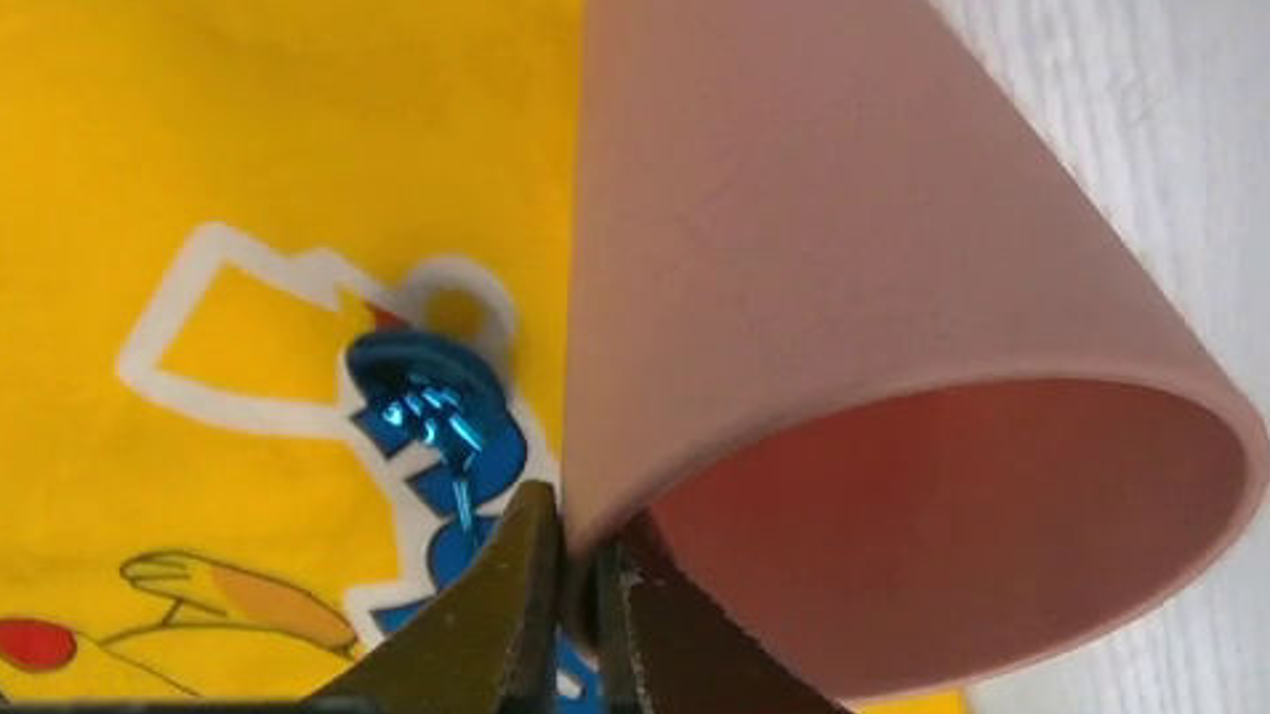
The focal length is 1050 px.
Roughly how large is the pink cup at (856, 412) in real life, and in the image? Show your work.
True size ≈ 12.0 cm
Endpoints: (585, 73), (1048, 652)
Size in pixels = √((1048 − 585)² + (652 − 73)²) = 741 px
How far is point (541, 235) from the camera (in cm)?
25.4
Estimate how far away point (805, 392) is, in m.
0.102
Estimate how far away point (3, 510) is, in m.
0.331
